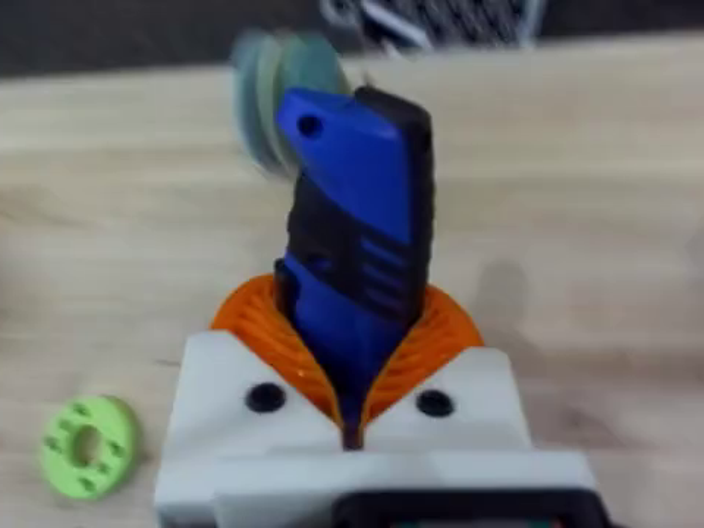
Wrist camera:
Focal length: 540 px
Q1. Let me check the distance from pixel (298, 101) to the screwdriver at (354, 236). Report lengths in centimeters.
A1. Around 4 centimeters

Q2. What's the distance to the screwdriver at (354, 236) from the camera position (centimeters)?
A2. Around 16 centimeters

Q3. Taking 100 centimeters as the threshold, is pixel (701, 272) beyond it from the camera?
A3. No

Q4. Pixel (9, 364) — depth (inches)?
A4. Around 21 inches

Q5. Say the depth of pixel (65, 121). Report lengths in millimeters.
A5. Around 611 millimeters

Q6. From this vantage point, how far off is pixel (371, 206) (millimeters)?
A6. Around 158 millimeters

